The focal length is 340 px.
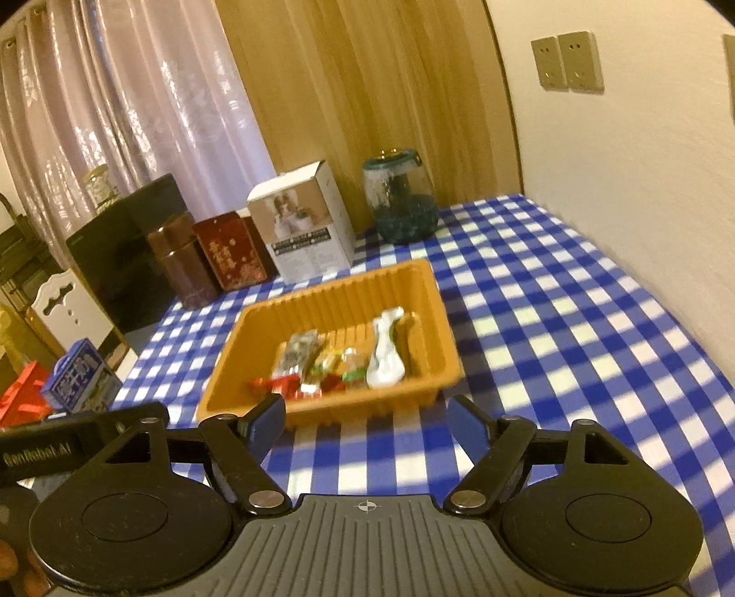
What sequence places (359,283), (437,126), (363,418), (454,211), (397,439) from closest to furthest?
(397,439) → (363,418) → (359,283) → (437,126) → (454,211)

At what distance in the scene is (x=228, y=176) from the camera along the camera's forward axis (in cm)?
144.4

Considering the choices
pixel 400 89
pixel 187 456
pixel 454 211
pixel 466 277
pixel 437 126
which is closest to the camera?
pixel 187 456

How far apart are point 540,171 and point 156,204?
1007 mm

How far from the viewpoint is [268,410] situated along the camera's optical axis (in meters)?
0.108

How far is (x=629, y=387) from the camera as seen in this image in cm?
26.7

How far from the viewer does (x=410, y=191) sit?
573 millimetres

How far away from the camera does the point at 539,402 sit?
0.981ft

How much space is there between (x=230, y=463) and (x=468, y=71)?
744 millimetres

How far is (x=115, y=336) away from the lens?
137.0cm

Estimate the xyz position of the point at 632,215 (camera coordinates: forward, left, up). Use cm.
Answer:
(34.7, -36.0, 13.9)

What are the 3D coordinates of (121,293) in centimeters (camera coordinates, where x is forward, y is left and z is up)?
(86.9, 76.4, 7.5)

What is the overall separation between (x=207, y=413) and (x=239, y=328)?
153mm

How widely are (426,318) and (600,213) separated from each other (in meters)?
0.337

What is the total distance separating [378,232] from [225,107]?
3.749 ft

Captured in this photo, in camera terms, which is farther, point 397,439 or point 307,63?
point 307,63

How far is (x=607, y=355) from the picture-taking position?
0.307m

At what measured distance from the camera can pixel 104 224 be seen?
0.730 m

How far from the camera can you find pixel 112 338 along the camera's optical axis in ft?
4.431

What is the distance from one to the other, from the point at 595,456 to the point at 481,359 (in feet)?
1.001

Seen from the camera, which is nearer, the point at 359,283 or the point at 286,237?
the point at 359,283

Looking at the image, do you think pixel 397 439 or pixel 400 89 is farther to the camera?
pixel 400 89

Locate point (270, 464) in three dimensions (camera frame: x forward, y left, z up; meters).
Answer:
(0.336, 0.103, -0.157)
